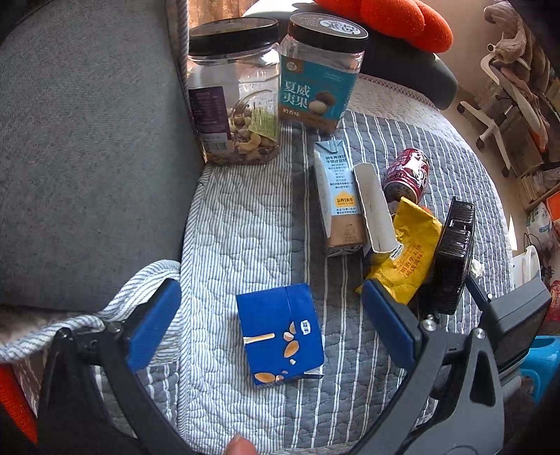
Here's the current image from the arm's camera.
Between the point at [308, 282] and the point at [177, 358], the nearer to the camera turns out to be the point at [177, 358].
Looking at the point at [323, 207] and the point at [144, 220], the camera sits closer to the point at [144, 220].
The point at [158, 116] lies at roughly 125 millimetres from the camera.
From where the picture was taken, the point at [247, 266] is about 219 millimetres away.
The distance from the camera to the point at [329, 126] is 265 millimetres.
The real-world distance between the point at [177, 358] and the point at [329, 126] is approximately 320 millimetres.
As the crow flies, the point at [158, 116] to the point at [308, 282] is 205 millimetres.
